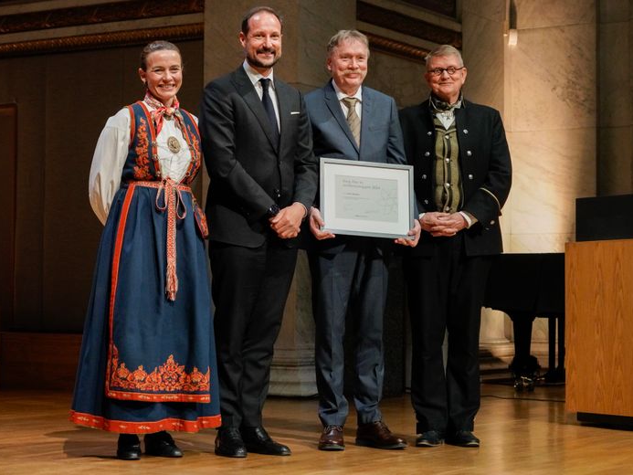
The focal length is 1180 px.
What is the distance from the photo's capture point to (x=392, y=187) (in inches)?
193

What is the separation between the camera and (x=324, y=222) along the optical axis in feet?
15.6

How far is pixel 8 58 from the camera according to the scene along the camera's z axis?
9168mm

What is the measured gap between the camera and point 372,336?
4.94m

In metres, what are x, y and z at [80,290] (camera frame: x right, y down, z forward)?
(-1.76, 0.40, 8.83)

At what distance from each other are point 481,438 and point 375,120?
1547 mm

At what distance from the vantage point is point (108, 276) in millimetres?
4455

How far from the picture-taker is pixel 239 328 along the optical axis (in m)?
4.67

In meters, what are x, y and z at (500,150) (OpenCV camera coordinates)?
(0.81, -0.39, 5.25)

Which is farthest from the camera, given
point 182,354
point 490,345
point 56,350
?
point 490,345

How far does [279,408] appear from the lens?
267 inches

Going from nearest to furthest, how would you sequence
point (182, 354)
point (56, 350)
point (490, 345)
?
point (182, 354)
point (56, 350)
point (490, 345)

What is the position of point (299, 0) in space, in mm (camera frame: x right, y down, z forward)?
(-115, -1571, 7831)

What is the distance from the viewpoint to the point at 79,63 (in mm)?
8884

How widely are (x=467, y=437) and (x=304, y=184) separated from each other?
50.4 inches

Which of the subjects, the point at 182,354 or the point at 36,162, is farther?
the point at 36,162

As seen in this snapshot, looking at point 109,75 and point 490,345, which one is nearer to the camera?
point 109,75

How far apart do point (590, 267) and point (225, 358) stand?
2255 mm

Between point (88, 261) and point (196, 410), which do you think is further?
point (88, 261)

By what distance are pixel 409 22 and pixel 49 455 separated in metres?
5.76

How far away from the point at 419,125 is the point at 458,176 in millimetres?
279

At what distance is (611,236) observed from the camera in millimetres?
5958

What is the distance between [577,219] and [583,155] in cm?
466
